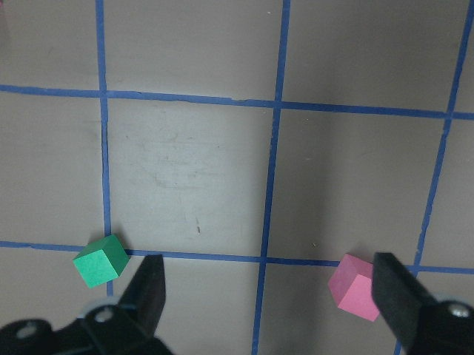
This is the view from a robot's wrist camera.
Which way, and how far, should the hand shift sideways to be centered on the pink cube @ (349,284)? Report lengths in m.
Right: 0.131 m.
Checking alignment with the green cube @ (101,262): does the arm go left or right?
Left.
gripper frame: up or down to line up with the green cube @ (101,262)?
Down.
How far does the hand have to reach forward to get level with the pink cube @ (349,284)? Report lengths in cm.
About 29.7 cm.
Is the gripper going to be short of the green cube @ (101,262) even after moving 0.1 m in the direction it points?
Yep.
